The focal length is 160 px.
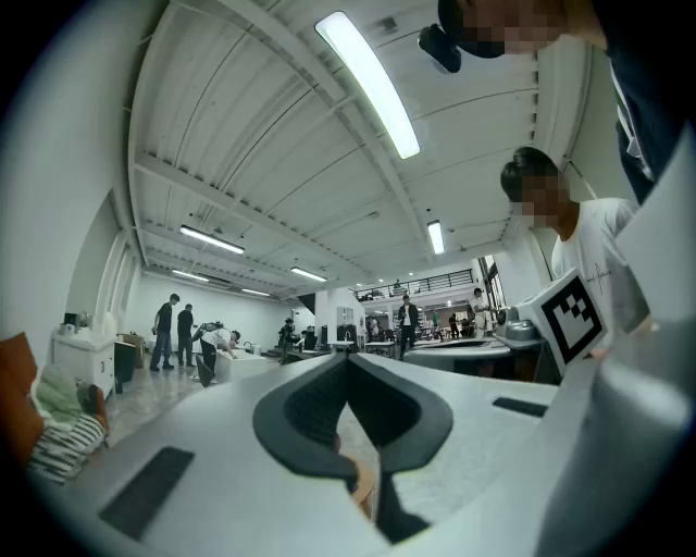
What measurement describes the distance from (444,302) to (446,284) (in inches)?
23.94

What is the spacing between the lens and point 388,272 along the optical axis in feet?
15.252

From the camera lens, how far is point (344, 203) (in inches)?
88.76

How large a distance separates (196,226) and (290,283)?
10.469ft

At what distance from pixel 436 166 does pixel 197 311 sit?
6.200 m

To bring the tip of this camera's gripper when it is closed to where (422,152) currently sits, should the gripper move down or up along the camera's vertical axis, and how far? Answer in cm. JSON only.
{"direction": "up", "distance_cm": 138.0}

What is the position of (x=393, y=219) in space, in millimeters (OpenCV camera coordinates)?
(796, -937, 2602)

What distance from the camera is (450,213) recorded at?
240.6 centimetres

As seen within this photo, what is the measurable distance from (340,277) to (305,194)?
3.203m

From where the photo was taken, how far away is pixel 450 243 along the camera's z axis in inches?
132.24

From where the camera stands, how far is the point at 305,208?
90.78 inches

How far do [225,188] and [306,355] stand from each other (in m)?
2.964

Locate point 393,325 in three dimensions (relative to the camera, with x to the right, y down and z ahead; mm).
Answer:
(1469, 1553, 4829)

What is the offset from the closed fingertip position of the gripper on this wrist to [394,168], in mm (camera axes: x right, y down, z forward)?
(557, -1294, 1554)

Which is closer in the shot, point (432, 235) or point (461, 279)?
point (432, 235)

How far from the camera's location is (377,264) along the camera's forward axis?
452.3 cm

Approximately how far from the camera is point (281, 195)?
2.013 metres

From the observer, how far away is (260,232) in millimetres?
2784

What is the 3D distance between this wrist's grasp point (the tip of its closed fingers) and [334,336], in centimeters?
529.0

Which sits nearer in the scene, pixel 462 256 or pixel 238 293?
pixel 462 256

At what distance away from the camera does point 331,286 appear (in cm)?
503.9

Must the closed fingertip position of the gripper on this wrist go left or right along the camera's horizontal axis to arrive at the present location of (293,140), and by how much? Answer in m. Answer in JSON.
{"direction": "left", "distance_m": 0.523}

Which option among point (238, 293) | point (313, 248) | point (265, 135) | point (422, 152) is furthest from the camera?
point (238, 293)

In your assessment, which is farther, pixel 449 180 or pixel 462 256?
pixel 462 256

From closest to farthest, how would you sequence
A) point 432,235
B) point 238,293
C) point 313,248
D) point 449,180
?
1. point 449,180
2. point 432,235
3. point 313,248
4. point 238,293

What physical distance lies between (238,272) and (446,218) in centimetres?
556.3

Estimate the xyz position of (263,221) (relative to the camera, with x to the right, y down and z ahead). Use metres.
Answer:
(-1.256, -0.834, 2.323)
